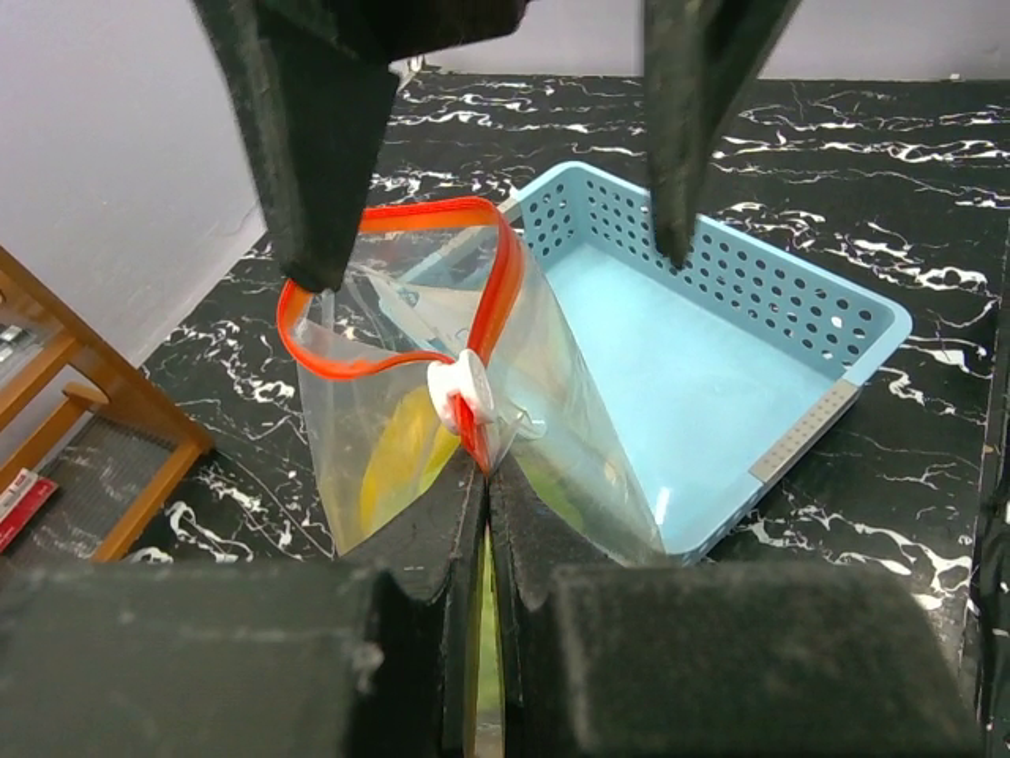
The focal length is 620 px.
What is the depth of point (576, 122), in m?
0.707
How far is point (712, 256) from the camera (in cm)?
44.9
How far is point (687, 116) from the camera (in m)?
0.093
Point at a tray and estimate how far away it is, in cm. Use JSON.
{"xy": [731, 359], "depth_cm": 45.6}
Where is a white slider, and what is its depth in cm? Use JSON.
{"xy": [464, 378], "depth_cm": 12.4}
